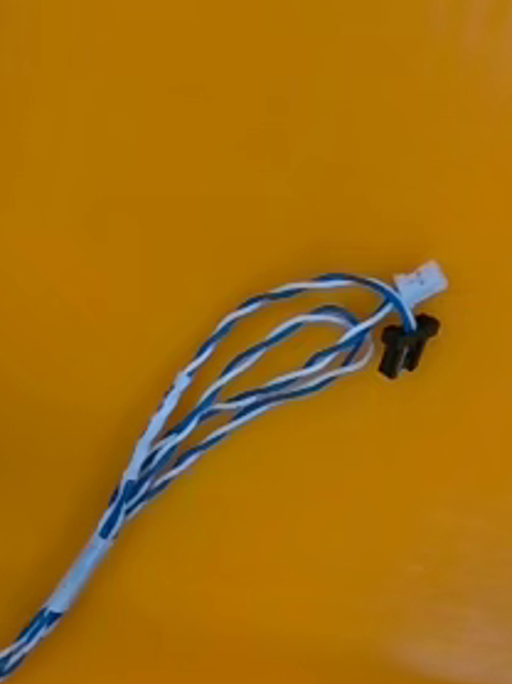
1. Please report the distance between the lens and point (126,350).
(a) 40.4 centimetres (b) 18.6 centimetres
b
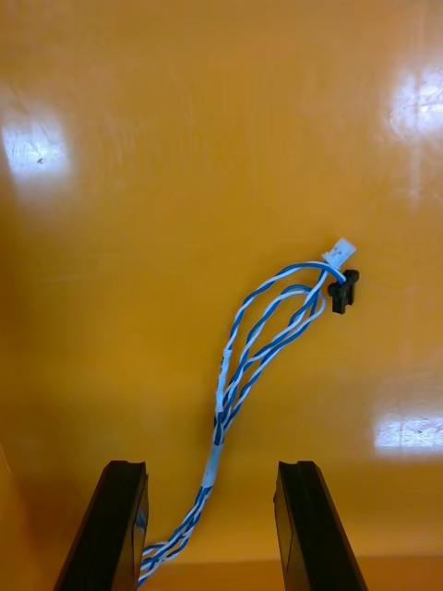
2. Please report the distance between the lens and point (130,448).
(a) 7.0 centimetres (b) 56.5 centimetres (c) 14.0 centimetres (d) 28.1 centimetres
c
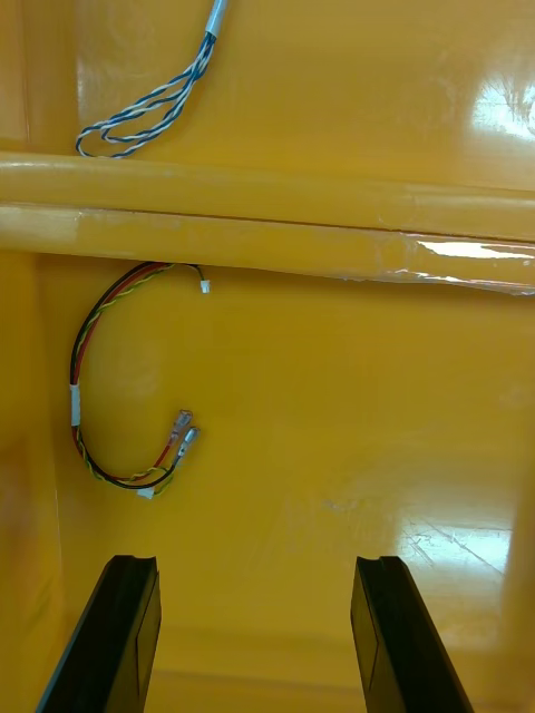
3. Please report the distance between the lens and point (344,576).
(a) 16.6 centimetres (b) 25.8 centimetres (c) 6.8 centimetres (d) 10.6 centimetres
b
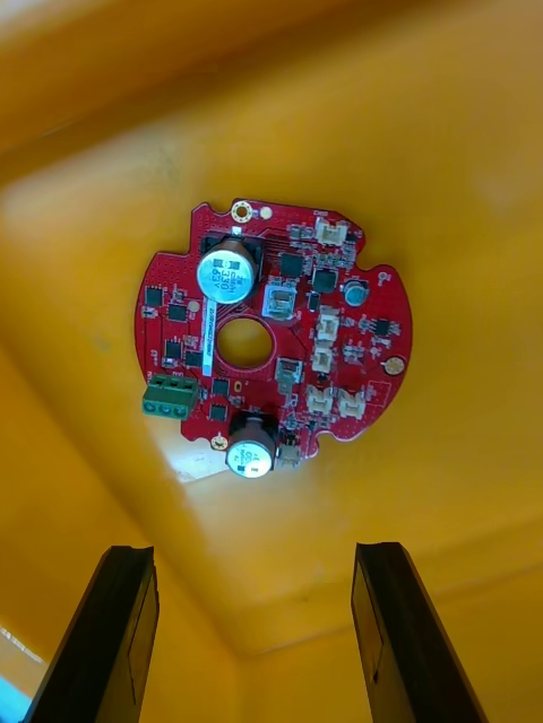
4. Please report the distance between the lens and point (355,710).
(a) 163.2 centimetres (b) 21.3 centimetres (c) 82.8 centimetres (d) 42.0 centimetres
b
